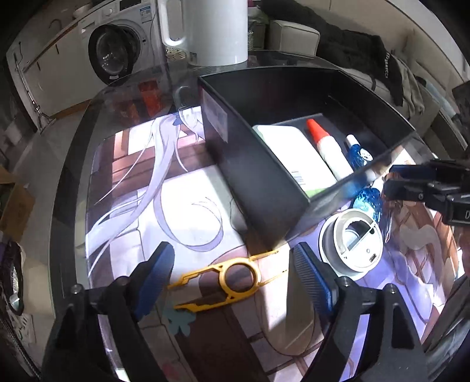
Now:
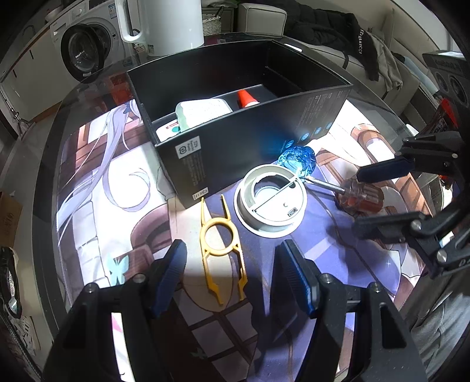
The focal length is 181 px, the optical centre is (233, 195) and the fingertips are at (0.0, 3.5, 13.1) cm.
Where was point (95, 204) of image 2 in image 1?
[143, 235]
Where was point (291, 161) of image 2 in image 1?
[364, 203]
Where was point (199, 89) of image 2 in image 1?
[267, 111]
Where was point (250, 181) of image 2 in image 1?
[340, 227]
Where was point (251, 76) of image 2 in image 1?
[313, 104]
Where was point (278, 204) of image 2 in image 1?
[362, 250]
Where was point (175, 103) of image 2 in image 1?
[250, 125]
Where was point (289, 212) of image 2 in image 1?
[370, 258]
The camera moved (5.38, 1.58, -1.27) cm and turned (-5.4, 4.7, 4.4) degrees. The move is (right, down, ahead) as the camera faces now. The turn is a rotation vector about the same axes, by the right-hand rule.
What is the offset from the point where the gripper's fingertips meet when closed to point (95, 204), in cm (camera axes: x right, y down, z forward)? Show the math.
In image 1: (143, 235)
Lens distortion: too large to triangulate
Estimated depth ≈ 13.3 cm
Right of the camera ≈ -13.1 cm
Down from the camera ≈ 0.9 cm
Offset = (right, down, depth) − fingertips = (-13.1, 0.9, 13.3) − (0.0, 3.5, 13.1) = (-13.1, -2.6, 0.2) cm
Between the fingers? no
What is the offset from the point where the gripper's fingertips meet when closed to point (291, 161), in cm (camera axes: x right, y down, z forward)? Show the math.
In image 1: (364, 203)
Lens distortion: too large to triangulate
Estimated depth ≈ 14.6 cm
Right of the camera ≈ 4.9 cm
Down from the camera ≈ -2.9 cm
Offset = (right, down, depth) − fingertips = (4.9, -2.9, 14.6) − (0.0, 3.5, 13.1) = (4.9, -6.4, 1.5) cm
Between the fingers? no
